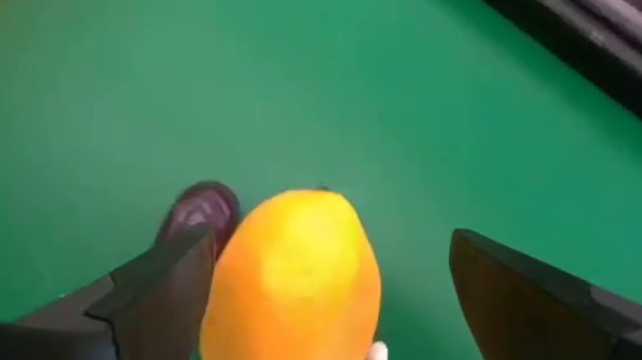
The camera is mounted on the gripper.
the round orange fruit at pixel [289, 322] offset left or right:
left by 1.3 centimeters
